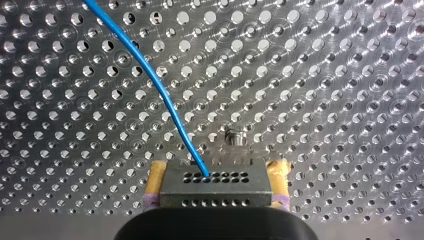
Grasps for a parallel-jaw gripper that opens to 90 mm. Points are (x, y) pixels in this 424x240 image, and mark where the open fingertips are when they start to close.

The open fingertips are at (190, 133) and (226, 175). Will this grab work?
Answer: No

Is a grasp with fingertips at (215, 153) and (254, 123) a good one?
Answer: Yes

